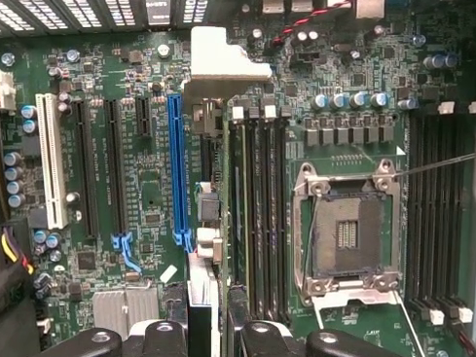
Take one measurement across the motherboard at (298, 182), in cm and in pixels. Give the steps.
Real span ≈ 31.7 cm
Opposite edges: (5, 174), (466, 188)
Span in the image = √((466 − 5)² + (188 − 174)²) = 461 px
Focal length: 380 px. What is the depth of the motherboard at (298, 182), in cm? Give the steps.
Distance from the camera = focal length × real span ÷ span in the image = 380 × 31.7 ÷ 461 = 26.1 cm
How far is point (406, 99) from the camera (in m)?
0.257
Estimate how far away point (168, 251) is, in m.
0.267
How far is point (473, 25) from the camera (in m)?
0.257
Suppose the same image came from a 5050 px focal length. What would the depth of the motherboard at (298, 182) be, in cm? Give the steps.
Distance from the camera = focal length × real span ÷ span in the image = 5050 × 31.7 ÷ 461 = 347.3 cm
